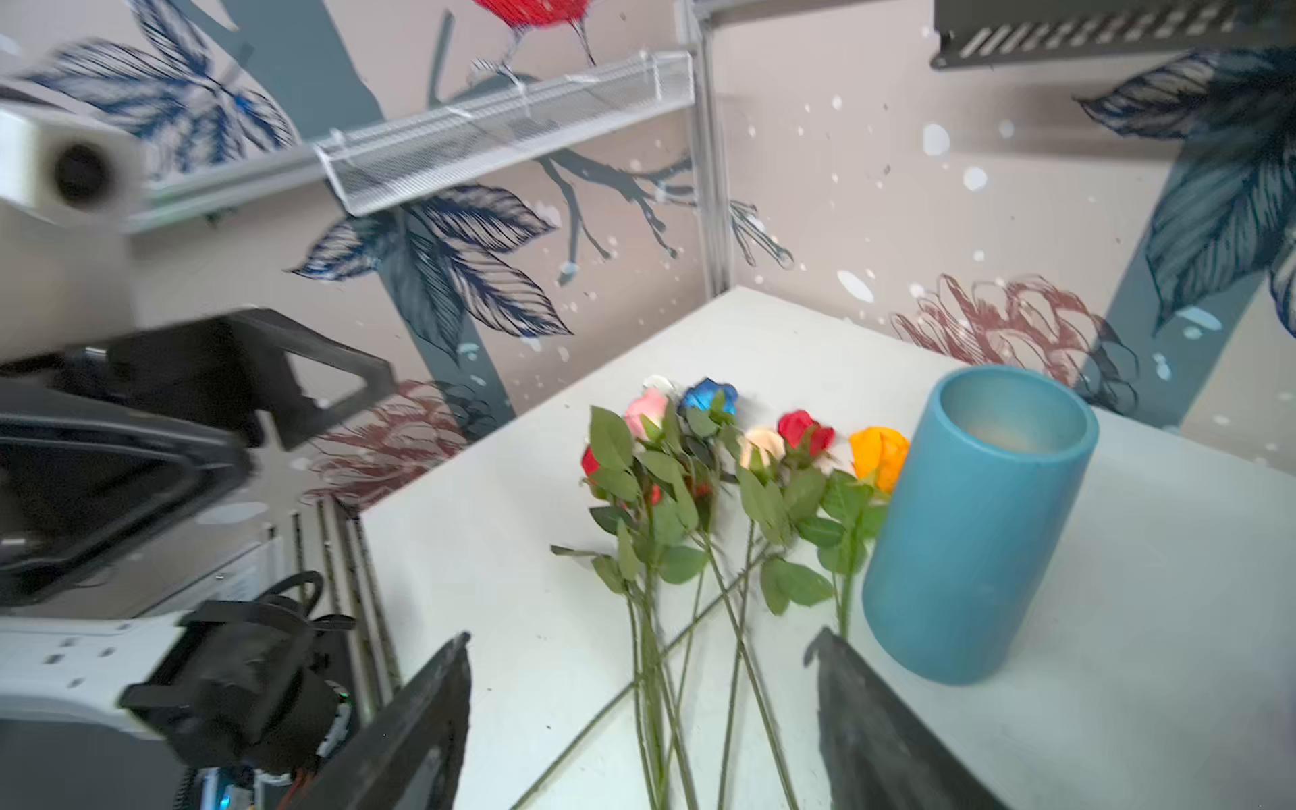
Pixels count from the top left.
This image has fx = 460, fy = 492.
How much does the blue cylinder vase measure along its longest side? It comes to about 217 mm.
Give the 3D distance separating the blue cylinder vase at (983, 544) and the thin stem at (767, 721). 198 mm or so.
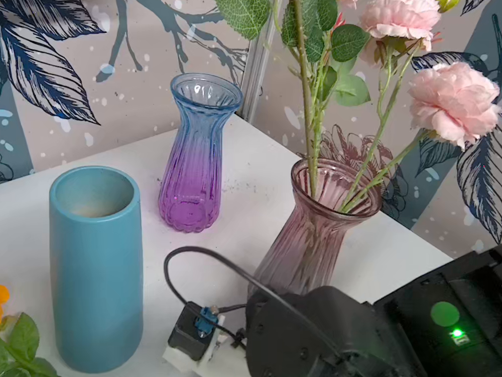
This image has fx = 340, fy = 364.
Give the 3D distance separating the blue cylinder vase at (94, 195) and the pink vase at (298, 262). 233 mm or so.
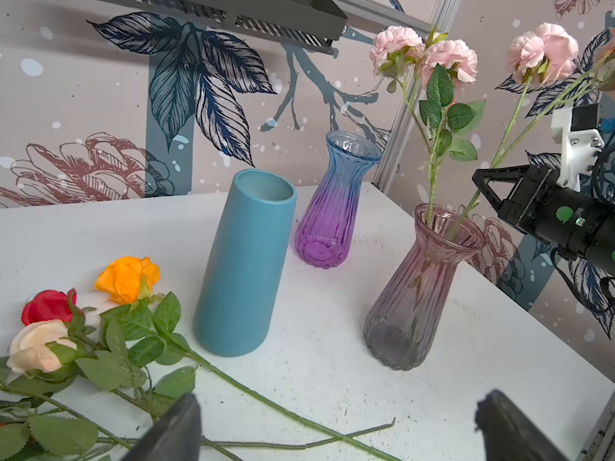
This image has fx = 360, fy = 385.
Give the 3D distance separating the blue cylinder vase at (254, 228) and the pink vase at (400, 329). 252 mm or so.
